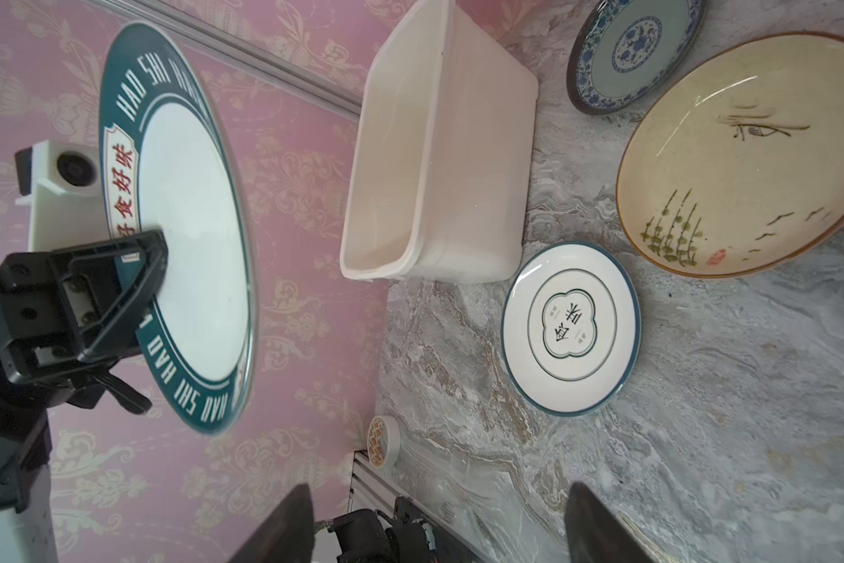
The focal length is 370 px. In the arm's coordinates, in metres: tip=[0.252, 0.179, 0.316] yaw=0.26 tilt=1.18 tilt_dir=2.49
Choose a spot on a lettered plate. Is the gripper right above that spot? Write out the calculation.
Lettered plate: at (171, 179)
Where the gripper would land: (806, 469)
Error right in the image ≈ -0.125 m
Error up in the image ≈ 0.133 m
Image right, in the arm's axes = (cos(yaw), sin(yaw)) = (cos(0.26), sin(0.26)) = (0.966, 0.257)
Image up, in the arm's axes = (-sin(yaw), cos(yaw)) = (-0.257, 0.966)
Move = error right × image right + error up × image up = -0.125 × (0.966, 0.257) + 0.133 × (-0.257, 0.966) = (-0.155, 0.096) m
New position = tip + move = (0.252, 0.179) + (-0.155, 0.096) = (0.097, 0.275) m
Distance to move = √((-0.155)² + 0.096²) = 0.182 m
Lined up (within 0.02 m)? 0.182 ≥ 0.02, so no
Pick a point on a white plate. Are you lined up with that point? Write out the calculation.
White plate: at (572, 318)
Where the gripper would land: (806, 469)
Error right in the image ≈ -0.160 m
Error up in the image ≈ 0.138 m
Image right, in the arm's axes = (cos(yaw), sin(yaw)) = (cos(0.26), sin(0.26)) = (0.966, 0.257)
Image up, in the arm's axes = (-sin(yaw), cos(yaw)) = (-0.257, 0.966)
Move = error right × image right + error up × image up = -0.160 × (0.966, 0.257) + 0.138 × (-0.257, 0.966) = (-0.190, 0.092) m
New position = tip + move = (0.252, 0.179) + (-0.190, 0.092) = (0.062, 0.271) m
Distance to move = √((-0.190)² + 0.092²) = 0.211 m
Lined up (within 0.02 m)? 0.211 ≥ 0.02, so no
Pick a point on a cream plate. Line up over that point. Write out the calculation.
Cream plate: at (758, 153)
Where the gripper would land: (806, 469)
Error right in the image ≈ 0.030 m (measured in the arm's xy plane; from this camera angle, the point appears left of the landing spot)
Error up in the image ≈ 0.219 m
Image right, in the arm's axes = (cos(yaw), sin(yaw)) = (cos(0.26), sin(0.26)) = (0.966, 0.257)
Image up, in the arm's axes = (-sin(yaw), cos(yaw)) = (-0.257, 0.966)
Move = error right × image right + error up × image up = 0.030 × (0.966, 0.257) + 0.219 × (-0.257, 0.966) = (-0.027, 0.219) m
New position = tip + move = (0.252, 0.179) + (-0.027, 0.219) = (0.225, 0.398) m
Distance to move = √((-0.027)² + 0.219²) = 0.221 m
Lined up before moving (within 0.02 m)? 0.221 ≥ 0.02, so no
